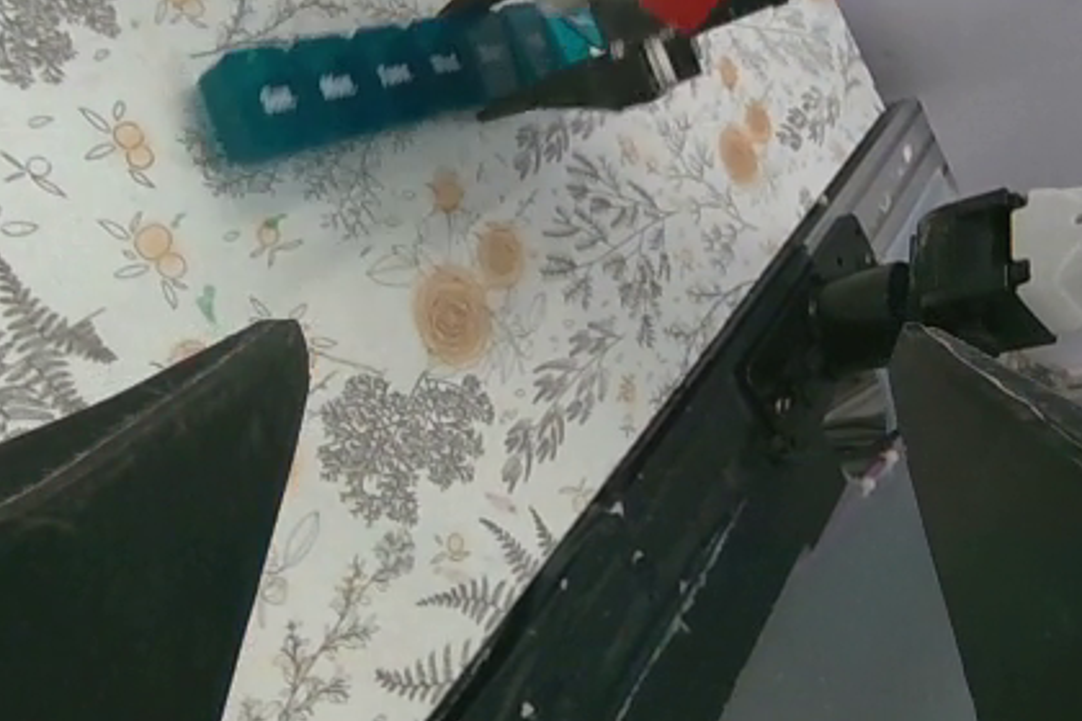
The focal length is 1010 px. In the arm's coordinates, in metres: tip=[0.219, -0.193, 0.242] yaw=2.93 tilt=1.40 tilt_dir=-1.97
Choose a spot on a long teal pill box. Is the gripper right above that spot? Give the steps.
Long teal pill box: at (300, 96)
Spot straight below the gripper: (18, 507)
Offset right in the image ≈ 0.052 m
Offset up in the image ≈ 0.150 m
Image right, in the arm's axes = (cos(yaw), sin(yaw)) = (cos(2.93), sin(2.93)) = (-0.978, 0.210)
Image up, in the arm's axes = (-sin(yaw), cos(yaw)) = (-0.210, -0.978)
Move = offset right × image right + offset up × image up = 0.052 × (-0.978, 0.210) + 0.150 × (-0.210, -0.978) = (-0.082, -0.136) m
New position = tip + move = (0.219, -0.193) + (-0.082, -0.136) = (0.137, -0.329) m
Length of the move = √((-0.082)² + (-0.136)²) = 0.159 m
Lined up (within 0.02 m)? 0.159 ≥ 0.02, so no
